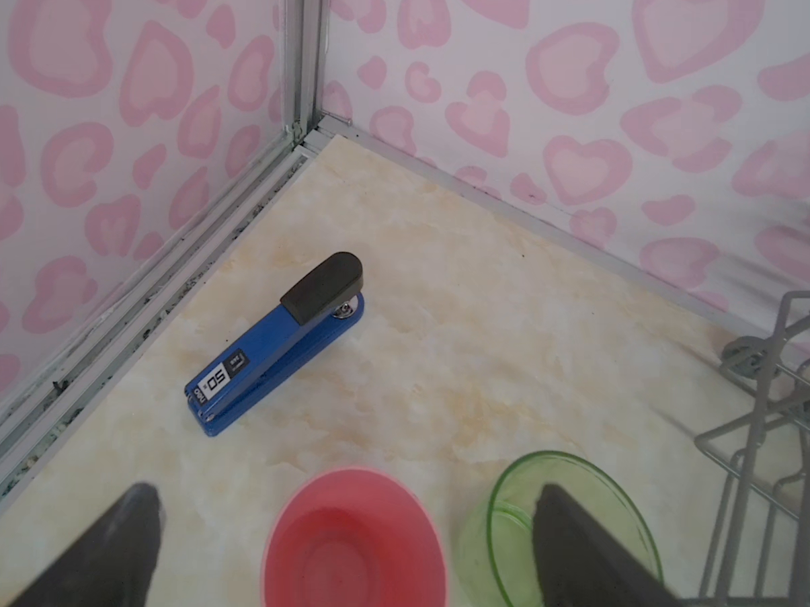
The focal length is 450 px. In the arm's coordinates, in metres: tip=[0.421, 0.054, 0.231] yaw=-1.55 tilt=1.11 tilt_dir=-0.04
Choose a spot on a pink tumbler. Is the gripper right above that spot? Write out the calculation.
Pink tumbler: pixel (356, 562)
Where the gripper would land: (294, 580)
Error right in the picture ≈ 0.037 m
Error up in the picture ≈ 0.008 m
Picture right, in the arm's axes = (cos(yaw), sin(yaw)) = (cos(-1.55), sin(-1.55)) = (0.021, -1.000)
Picture up, in the arm's axes = (-sin(yaw), cos(yaw)) = (1.000, 0.021)
Move = error right · picture right + error up · picture up = 0.037 · (0.021, -1.000) + 0.008 · (1.000, 0.021) = (0.009, -0.037) m
Target = tip + move = (0.421, 0.054) + (0.009, -0.037) = (0.430, 0.017) m
Length of the move = √(0.009² + (-0.037)²) = 0.038 m
Lined up (within 0.02 m)? 0.038 ≥ 0.02, so no
